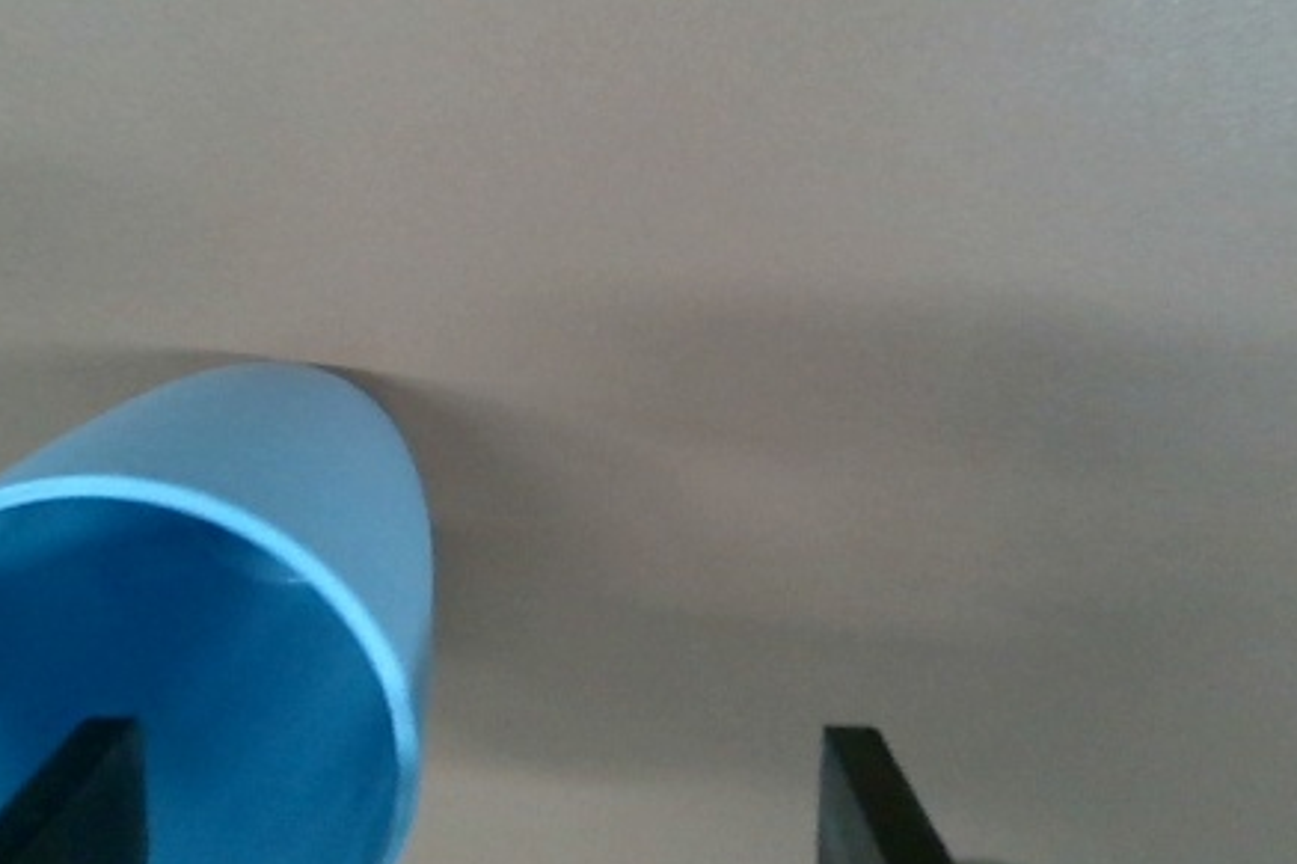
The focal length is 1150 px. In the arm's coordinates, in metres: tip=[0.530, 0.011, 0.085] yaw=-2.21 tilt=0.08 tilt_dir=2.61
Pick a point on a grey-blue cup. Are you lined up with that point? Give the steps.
Grey-blue cup: pixel (200, 565)
Where the gripper would land: (511, 526)
Gap right in the image ≈ -0.066 m
Gap up in the image ≈ -0.005 m
Image right, in the arm's axes = (cos(yaw), sin(yaw)) = (cos(-2.21), sin(-2.21)) = (-0.597, -0.803)
Image up, in the arm's axes = (-sin(yaw), cos(yaw)) = (0.803, -0.597)
Move = gap right × image right + gap up × image up = -0.066 × (-0.597, -0.803) + (-0.005) × (0.803, -0.597) = (0.035, 0.056) m
Goal = tip + move = (0.530, 0.011) + (0.035, 0.056) = (0.565, 0.067) m
Distance to move = √(0.035² + 0.056²) = 0.066 m
Lined up (within 0.02 m)? 0.066 ≥ 0.02, so no
